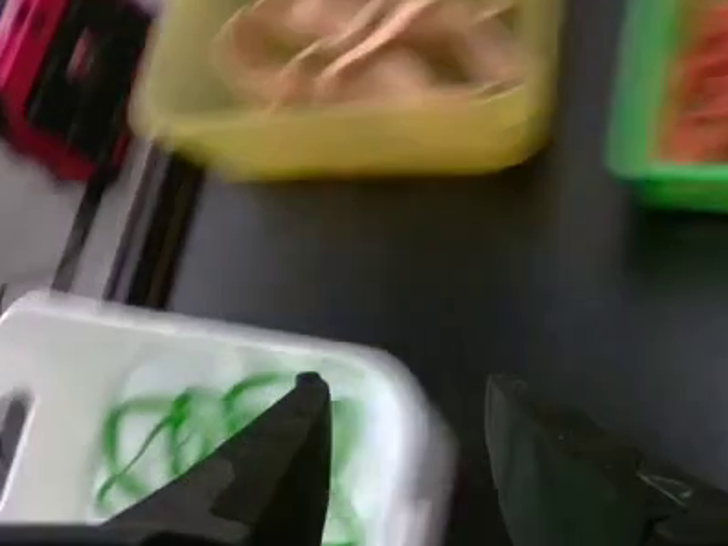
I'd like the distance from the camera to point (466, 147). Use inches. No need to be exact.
roughly 10 inches
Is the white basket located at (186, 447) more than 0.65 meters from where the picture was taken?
no
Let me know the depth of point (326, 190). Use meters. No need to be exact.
roughly 0.31 meters
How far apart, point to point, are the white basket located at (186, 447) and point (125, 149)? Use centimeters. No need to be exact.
roughly 150 centimeters
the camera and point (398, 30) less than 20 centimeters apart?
no
